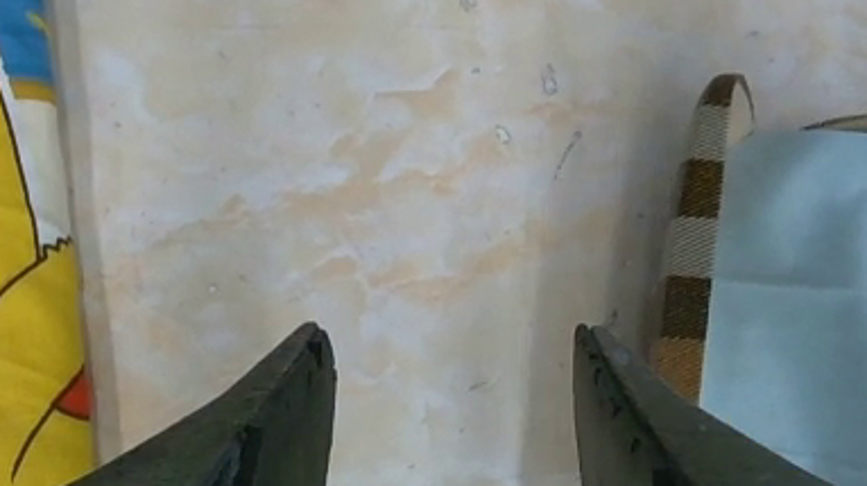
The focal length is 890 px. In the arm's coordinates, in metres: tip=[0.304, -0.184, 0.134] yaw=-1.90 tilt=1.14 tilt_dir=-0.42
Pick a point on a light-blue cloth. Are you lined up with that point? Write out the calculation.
Light-blue cloth: pixel (831, 211)
Spot straight below the gripper: (379, 402)
Gap right in the image ≈ 0.129 m
Gap up in the image ≈ 0.055 m
Image right, in the arm's axes = (cos(yaw), sin(yaw)) = (cos(-1.90), sin(-1.90)) = (-0.323, -0.946)
Image up, in the arm's axes = (-sin(yaw), cos(yaw)) = (0.946, -0.323)
Move = gap right × image right + gap up × image up = 0.129 × (-0.323, -0.946) + 0.055 × (0.946, -0.323) = (0.010, -0.140) m
Goal = tip + move = (0.304, -0.184) + (0.010, -0.140) = (0.314, -0.324) m
Distance to move = √(0.010² + (-0.140)²) = 0.140 m
Lined up (within 0.02 m)? 0.140 ≥ 0.02, so no
